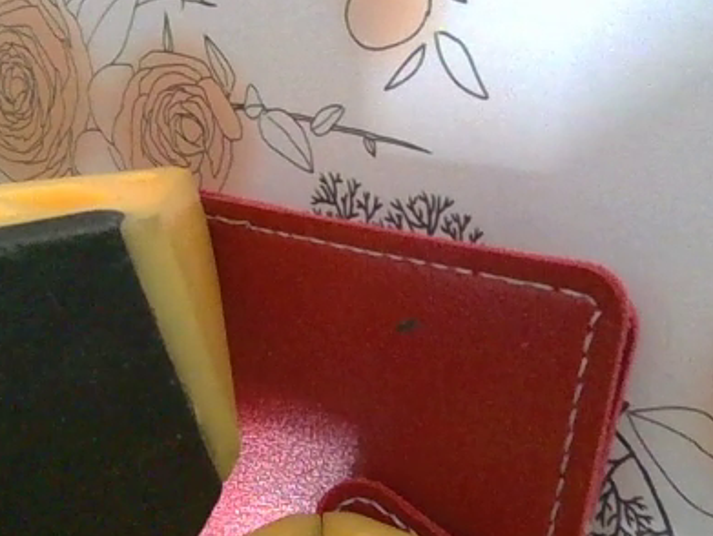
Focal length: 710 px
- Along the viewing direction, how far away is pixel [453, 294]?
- Maybe 8.8 cm.
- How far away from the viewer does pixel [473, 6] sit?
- That's 9.0 cm.
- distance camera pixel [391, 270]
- It's 9.1 cm away.
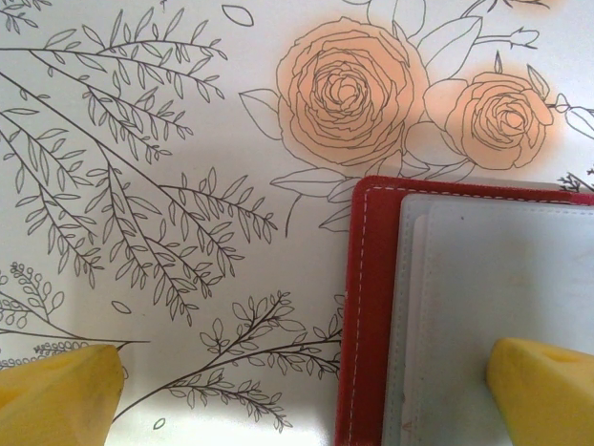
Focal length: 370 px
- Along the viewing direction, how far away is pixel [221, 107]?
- Maybe 9.9 cm.
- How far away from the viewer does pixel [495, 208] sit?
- That's 9.4 cm.
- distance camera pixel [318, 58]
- It's 9.9 cm away.
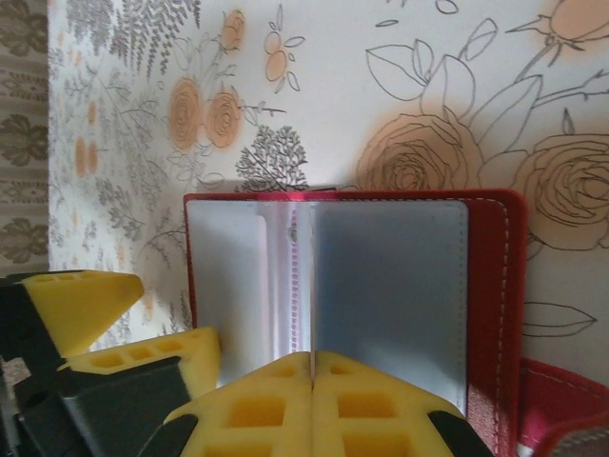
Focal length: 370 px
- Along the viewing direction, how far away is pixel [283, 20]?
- Maybe 14.6 cm.
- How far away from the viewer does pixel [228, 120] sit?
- That's 17.5 cm.
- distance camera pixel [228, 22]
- It's 17.2 cm away.
